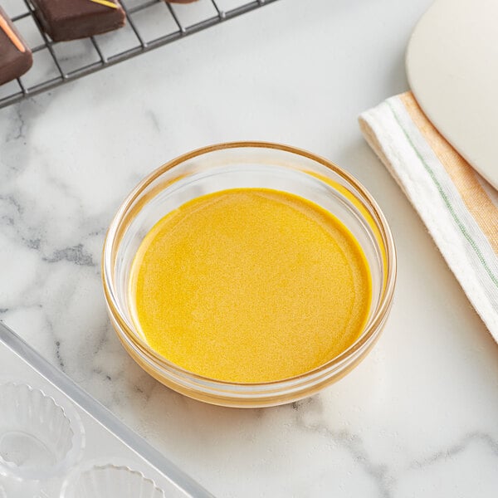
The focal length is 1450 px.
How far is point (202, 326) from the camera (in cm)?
44.0
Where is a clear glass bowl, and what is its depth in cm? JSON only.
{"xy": [227, 177], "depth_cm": 47.4}
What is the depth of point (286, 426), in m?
0.442
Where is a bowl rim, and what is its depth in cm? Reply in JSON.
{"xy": [256, 385], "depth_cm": 41.4}
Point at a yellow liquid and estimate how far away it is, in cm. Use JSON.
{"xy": [251, 286], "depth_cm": 44.7}
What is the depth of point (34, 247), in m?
0.475
